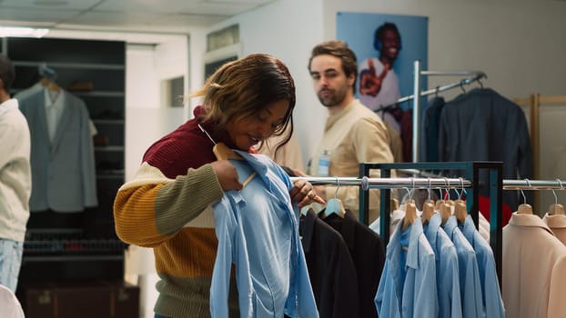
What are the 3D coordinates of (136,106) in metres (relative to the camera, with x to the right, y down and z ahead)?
(-1.39, -0.49, 8.59)

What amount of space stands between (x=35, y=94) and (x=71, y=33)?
35.3 inches

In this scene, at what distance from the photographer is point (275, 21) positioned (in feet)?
21.4

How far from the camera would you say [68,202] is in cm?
745

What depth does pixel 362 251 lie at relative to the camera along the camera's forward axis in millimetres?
2617

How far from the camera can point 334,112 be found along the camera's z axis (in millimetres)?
4906

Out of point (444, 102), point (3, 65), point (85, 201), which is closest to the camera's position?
point (3, 65)

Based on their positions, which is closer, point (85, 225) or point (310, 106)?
point (310, 106)

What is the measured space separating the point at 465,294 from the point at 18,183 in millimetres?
2551

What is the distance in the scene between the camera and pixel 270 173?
2049mm

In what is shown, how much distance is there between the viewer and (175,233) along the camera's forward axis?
1847 millimetres

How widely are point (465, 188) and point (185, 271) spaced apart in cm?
94

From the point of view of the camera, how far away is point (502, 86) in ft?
20.6

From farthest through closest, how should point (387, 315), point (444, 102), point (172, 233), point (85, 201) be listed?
1. point (85, 201)
2. point (444, 102)
3. point (387, 315)
4. point (172, 233)

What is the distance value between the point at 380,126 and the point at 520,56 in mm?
2131

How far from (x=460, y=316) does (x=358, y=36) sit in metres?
3.71

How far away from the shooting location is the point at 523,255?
2.55m

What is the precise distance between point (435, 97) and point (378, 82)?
560mm

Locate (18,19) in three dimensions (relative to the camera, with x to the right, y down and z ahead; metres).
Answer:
(-2.15, -1.13, 7.39)

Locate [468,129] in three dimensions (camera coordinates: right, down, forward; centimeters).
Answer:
(108, -17, 530)

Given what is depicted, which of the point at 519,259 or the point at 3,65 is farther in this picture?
the point at 3,65

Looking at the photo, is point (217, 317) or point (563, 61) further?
point (563, 61)

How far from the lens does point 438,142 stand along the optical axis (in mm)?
5395
